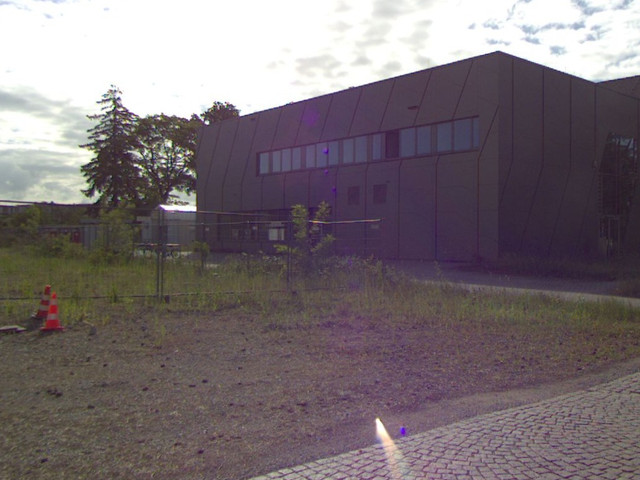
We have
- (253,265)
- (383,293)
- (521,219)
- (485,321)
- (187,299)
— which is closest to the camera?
(485,321)

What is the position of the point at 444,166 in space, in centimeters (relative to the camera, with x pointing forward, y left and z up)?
(3324, -648, 370)

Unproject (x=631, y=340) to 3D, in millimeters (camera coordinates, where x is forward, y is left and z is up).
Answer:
(9416, -4592, -1415)

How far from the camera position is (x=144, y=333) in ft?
30.2

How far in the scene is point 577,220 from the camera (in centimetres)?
3607

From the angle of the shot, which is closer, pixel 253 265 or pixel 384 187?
pixel 253 265

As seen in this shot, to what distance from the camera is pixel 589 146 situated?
36572mm

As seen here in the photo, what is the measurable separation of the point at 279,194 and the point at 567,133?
63.0ft

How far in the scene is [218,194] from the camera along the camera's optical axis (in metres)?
50.8

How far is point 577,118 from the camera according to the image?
35.6m

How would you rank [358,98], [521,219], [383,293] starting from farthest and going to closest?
[358,98]
[521,219]
[383,293]

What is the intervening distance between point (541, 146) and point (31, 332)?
29.7 metres

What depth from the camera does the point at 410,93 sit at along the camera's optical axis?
3507cm

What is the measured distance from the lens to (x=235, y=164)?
49.0 meters

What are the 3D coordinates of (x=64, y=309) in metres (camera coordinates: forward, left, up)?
(10.81, 4.19, -1.09)

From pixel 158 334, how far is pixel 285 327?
6.42 ft

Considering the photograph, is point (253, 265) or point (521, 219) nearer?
point (253, 265)

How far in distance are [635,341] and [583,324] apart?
151 centimetres

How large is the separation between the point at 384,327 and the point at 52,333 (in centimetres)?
476

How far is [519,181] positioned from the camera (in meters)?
32.4

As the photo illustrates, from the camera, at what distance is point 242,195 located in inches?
1920

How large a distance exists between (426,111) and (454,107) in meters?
1.94
